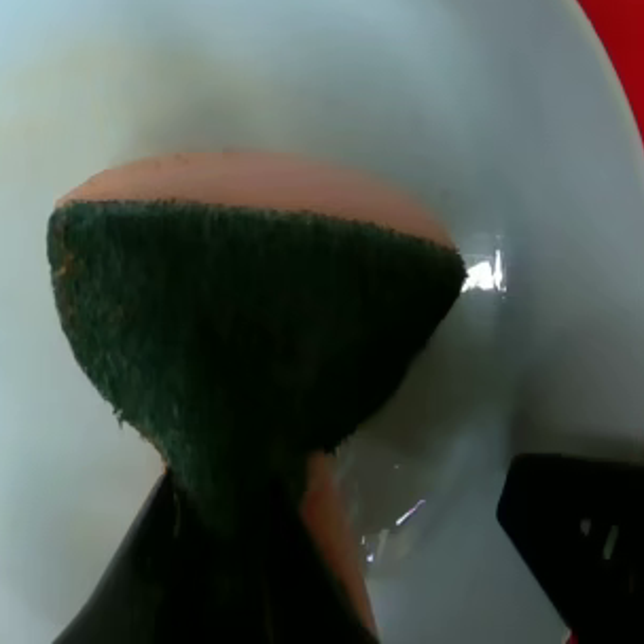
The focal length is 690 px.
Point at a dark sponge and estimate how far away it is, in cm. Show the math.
Position in the image: (253, 316)
Opposite edges: (232, 529), (260, 210)
Span in pixels = √((260 - 232)² + (529 - 210)²) = 320 px
Actual span ≈ 3.7 cm
Distance from the camera = focal length × actual span / span in pixels = 690 × 3.7 / 320 = 8.0 cm
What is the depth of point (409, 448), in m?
0.136
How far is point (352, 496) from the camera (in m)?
0.135
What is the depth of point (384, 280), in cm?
8.1
